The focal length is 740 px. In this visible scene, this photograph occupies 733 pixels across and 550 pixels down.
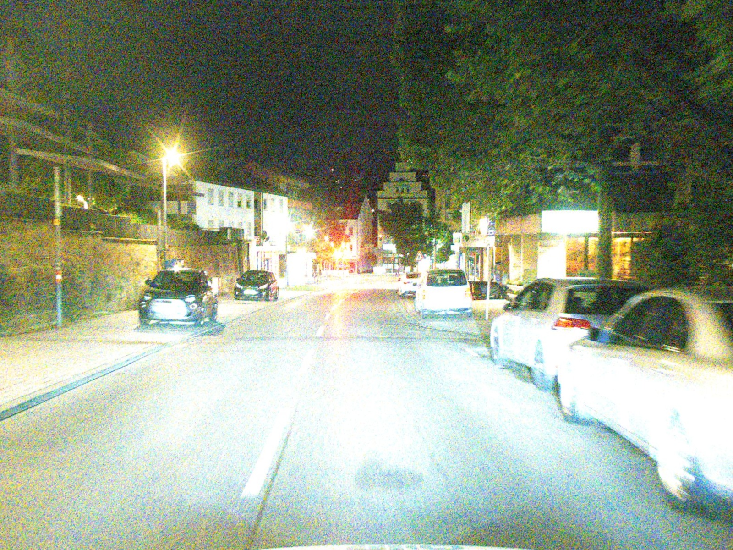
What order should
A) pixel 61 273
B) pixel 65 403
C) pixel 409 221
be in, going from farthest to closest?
pixel 409 221 → pixel 61 273 → pixel 65 403

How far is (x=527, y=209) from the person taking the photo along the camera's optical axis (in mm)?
26428

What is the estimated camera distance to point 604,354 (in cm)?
679

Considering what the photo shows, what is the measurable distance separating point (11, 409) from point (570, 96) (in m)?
10.0

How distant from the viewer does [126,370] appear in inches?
466

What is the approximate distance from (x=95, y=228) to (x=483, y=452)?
73.2 feet

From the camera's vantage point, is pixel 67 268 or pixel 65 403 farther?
pixel 67 268

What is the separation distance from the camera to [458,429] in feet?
23.9

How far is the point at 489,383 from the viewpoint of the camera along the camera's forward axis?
10.2m

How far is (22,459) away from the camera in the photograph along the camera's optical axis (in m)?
6.28

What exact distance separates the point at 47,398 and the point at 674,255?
12.2m

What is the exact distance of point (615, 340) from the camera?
692 centimetres

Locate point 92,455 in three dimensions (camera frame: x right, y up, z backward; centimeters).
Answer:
(-233, -146, -629)

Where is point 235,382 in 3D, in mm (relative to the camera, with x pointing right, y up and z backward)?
(-1820, -1416, -10294)

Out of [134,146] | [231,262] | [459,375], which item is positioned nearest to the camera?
[459,375]

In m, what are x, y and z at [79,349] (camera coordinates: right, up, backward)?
(-5.33, -1.32, -13.72)

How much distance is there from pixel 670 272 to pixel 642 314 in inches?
364

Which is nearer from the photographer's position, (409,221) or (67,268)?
(67,268)

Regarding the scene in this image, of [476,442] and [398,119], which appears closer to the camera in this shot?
[476,442]

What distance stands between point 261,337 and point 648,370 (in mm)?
12394

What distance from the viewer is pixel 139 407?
27.9 feet

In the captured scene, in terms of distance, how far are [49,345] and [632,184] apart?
22.3m

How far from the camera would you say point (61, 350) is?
1357 cm
